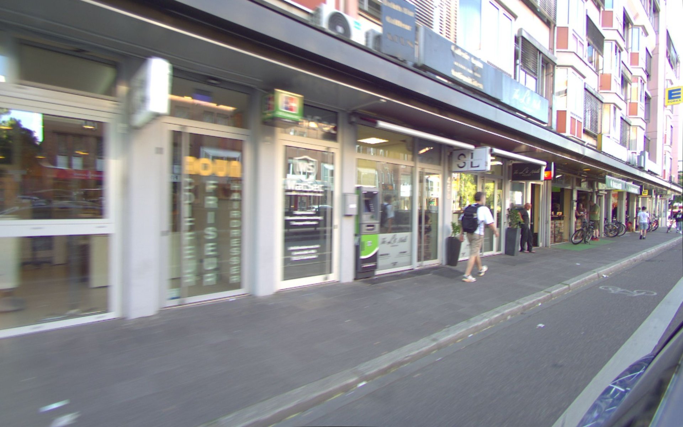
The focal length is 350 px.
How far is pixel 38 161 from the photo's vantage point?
7949 mm

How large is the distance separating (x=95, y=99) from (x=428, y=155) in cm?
661

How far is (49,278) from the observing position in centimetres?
610

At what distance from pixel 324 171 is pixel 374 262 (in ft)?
6.21

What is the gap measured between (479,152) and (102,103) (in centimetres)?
713

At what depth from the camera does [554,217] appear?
14.9 m

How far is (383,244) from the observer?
7097mm

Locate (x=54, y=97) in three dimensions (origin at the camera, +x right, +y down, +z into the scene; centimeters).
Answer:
(-294, -112, 368)

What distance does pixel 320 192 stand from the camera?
601 centimetres

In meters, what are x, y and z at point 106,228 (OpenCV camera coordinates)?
(-2.62, 0.21, 4.03)

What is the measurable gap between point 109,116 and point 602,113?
20.6m

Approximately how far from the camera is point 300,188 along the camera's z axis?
5.78 m

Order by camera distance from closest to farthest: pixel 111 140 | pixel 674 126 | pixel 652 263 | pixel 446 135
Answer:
pixel 111 140, pixel 446 135, pixel 652 263, pixel 674 126

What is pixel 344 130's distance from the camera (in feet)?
20.8

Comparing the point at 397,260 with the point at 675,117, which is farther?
the point at 675,117

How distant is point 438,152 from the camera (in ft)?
28.4

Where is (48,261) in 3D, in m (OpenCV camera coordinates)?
(-5.89, 1.02, 7.22)

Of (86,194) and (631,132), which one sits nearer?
(86,194)

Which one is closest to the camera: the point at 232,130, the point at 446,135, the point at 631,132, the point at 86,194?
the point at 86,194

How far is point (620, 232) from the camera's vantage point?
18.5 meters

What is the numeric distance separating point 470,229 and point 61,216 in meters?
6.46

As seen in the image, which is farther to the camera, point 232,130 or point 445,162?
point 445,162

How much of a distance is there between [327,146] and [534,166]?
23.4 feet
